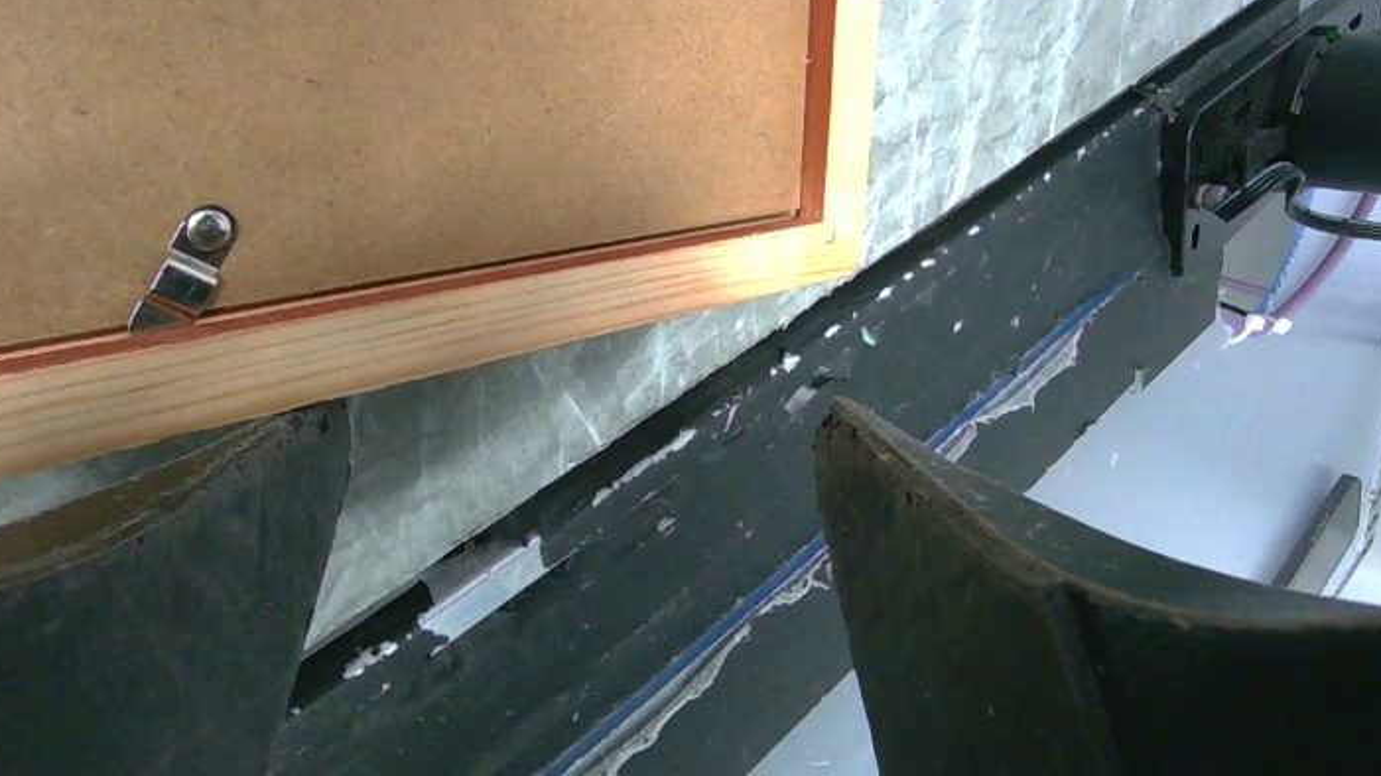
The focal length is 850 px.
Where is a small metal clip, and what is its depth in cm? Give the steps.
Pixel: (178, 298)
Opposite edges: (160, 327), (224, 210)
Apparent span = sqrt((224 - 160)^2 + (327 - 210)^2) = 133 px
Real span: about 1.9 cm
Distance = focal length * real span / apparent span = 850 * 1.9 / 133 = 12.1 cm
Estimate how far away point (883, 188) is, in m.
0.227
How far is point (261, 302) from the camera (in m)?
0.131
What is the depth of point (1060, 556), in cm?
7.9
